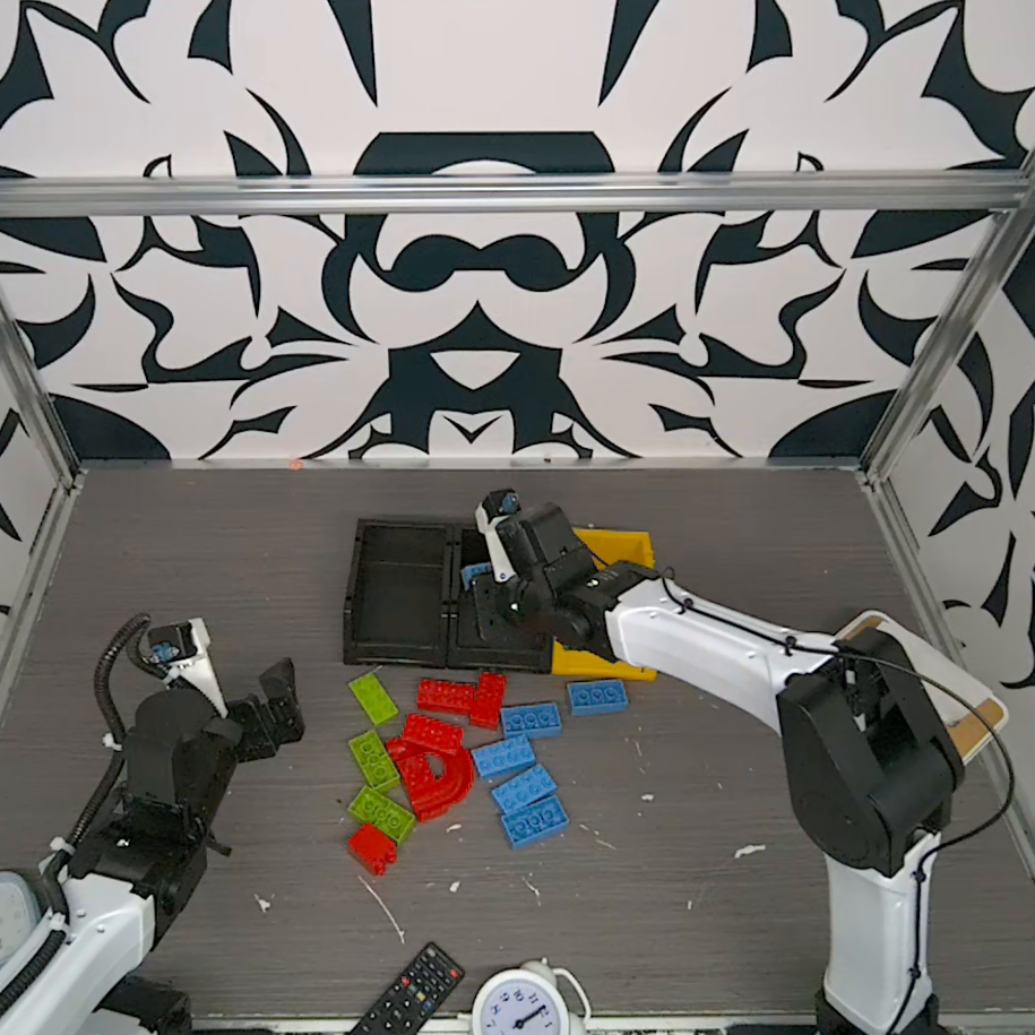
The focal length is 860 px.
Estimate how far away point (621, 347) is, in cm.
113.5
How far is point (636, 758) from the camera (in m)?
0.957
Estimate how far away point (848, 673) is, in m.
0.571
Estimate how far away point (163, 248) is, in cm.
102.3
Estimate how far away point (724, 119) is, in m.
0.912
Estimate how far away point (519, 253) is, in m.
1.035
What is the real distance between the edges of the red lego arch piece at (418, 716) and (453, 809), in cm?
10.5
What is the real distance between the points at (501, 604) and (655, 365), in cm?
51.4
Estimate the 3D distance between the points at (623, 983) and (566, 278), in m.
0.790
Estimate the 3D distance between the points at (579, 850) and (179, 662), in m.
0.459
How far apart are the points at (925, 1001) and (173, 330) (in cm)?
106.0
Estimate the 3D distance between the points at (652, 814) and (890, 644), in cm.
43.5
